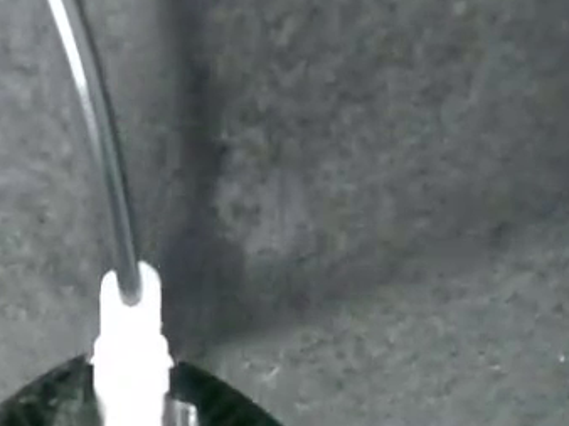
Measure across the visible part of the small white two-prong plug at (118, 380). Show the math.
Physical span ~ 1.2 cm
Edges: (92, 380), (168, 381)
Apparent span = sqrt((168 - 92)**2 + (381 - 380)**2) = 76 px
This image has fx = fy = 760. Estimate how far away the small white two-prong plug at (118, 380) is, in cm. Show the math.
Distance = focal length * physical span / apparent span = 760 * 1.2 / 76 = 12.0 cm
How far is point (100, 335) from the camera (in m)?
0.12
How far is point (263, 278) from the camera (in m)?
0.12
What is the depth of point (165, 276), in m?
0.12
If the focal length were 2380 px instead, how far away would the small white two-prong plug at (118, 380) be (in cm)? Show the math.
Distance = focal length * physical span / apparent span = 2380 * 1.2 / 76 = 37.6 cm
